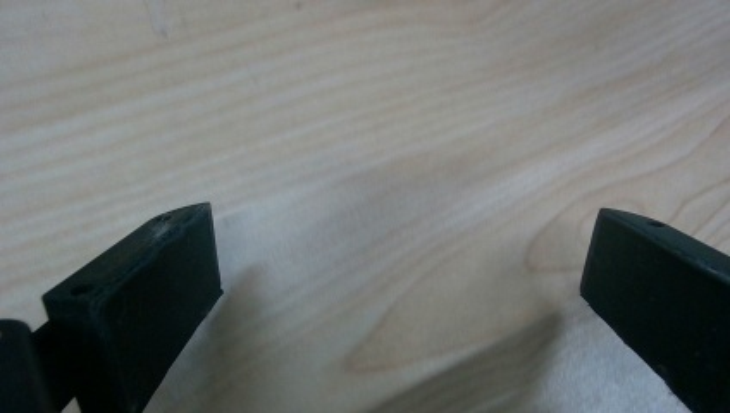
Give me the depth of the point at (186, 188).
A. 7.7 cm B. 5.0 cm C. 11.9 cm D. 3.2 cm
C. 11.9 cm
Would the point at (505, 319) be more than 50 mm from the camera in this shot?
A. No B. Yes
B. Yes
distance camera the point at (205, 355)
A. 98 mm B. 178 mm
A. 98 mm
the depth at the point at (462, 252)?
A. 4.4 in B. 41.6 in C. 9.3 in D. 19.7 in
A. 4.4 in
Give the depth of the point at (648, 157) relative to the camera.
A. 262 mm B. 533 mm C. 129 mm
C. 129 mm
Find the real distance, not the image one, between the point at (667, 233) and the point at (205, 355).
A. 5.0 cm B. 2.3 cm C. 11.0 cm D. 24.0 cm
C. 11.0 cm
